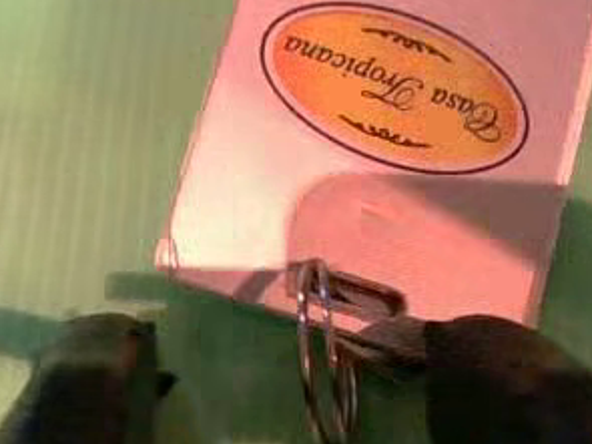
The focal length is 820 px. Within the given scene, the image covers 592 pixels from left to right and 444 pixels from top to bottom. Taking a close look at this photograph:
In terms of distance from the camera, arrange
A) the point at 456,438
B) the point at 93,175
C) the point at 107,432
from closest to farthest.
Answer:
1. the point at 107,432
2. the point at 456,438
3. the point at 93,175

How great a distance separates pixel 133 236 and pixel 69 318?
1.5cm

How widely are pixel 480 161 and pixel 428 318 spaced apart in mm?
24

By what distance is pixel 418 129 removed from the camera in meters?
0.112

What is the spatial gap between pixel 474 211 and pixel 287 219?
2.5cm

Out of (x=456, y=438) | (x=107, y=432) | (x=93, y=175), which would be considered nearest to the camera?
(x=107, y=432)

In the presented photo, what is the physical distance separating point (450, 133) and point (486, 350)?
0.109 feet

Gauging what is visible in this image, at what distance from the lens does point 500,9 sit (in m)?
0.121

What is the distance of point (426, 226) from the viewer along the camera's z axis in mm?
108

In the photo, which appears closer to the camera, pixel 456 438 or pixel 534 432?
pixel 534 432

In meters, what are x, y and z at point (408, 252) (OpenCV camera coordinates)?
(0.014, 0.004, 0.106)

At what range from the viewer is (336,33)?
0.115 metres

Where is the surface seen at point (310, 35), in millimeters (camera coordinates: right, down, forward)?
(2, -26, 114)

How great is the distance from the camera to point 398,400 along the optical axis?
0.106 metres

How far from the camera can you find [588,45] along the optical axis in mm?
122

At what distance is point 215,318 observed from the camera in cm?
10.9

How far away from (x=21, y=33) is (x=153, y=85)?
2.3 cm

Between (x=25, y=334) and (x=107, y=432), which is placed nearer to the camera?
(x=107, y=432)

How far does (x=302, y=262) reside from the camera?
10.2cm

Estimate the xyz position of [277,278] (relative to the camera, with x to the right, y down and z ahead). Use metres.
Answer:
(-0.002, 0.007, 0.102)

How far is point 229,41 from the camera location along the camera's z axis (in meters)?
0.112

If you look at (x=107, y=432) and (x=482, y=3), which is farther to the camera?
(x=482, y=3)

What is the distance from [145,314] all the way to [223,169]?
0.074 feet
